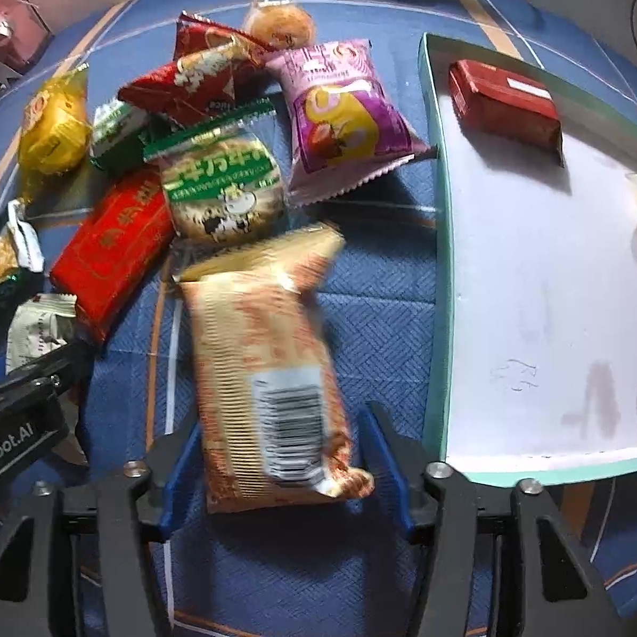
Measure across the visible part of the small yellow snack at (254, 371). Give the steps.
True size: about 4.1 cm
Endpoints: (196, 379), (331, 362)
Size in pixels = sqrt((331 - 196)^2 + (379 - 362)^2) = 136 px
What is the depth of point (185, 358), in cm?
13.7
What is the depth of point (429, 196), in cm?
13.7
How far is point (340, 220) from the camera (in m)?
0.140
